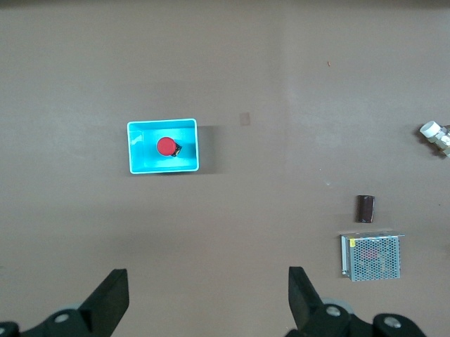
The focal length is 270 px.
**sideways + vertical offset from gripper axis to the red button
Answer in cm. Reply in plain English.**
To line the gripper up with the red button, it should move 11.4 cm left and 7.7 cm up.

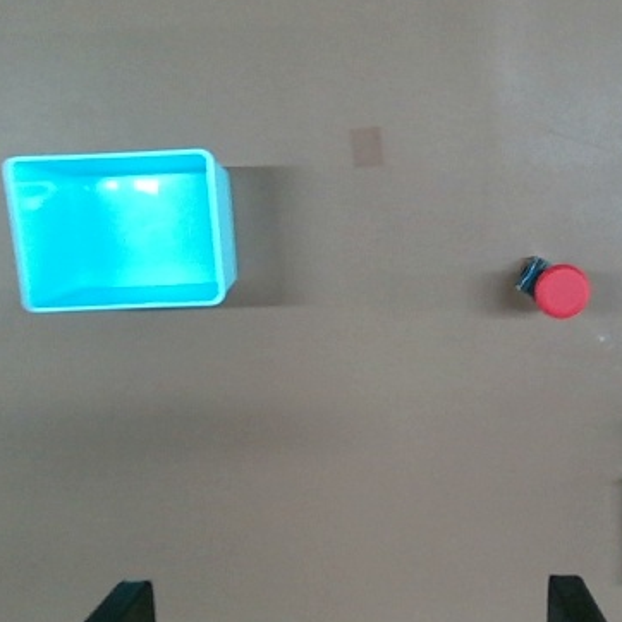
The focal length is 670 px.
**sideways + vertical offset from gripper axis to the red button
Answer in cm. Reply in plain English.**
To line the gripper up with the red button, it should move 12.5 cm right and 7.0 cm up.

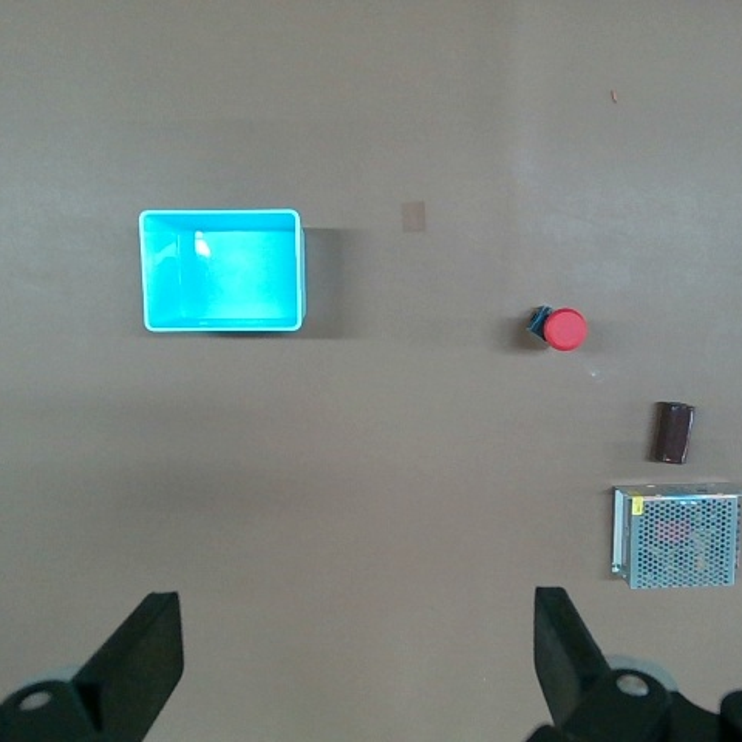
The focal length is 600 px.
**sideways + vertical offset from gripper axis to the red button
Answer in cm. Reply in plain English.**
To line the gripper up with the red button, it should move 16.0 cm right and 7.3 cm up.

